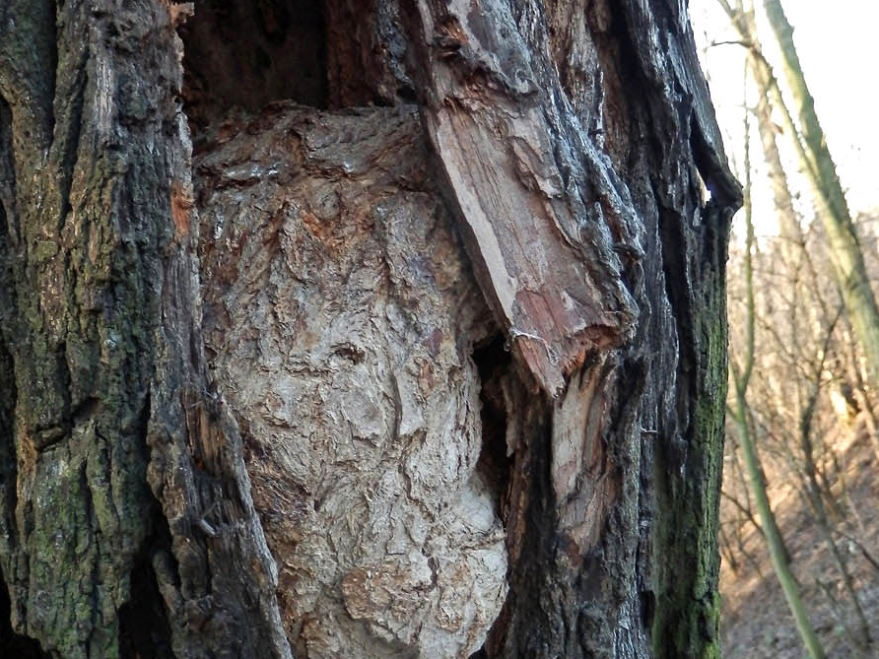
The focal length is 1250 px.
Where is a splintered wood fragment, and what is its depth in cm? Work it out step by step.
Location: (520, 249)
Edges: (450, 100), (576, 368)
Span in pixels = sqrt((576 - 450)^2 + (368 - 100)^2) = 296 px
Physical span ≈ 10.8 cm
Distance = focal length * physical span / span in pixels = 1250 * 10.8 / 296 = 45.6 cm
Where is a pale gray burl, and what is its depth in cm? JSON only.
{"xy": [353, 386], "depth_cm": 45.3}
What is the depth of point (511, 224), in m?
0.452
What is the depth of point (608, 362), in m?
0.463
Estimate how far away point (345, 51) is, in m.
0.518
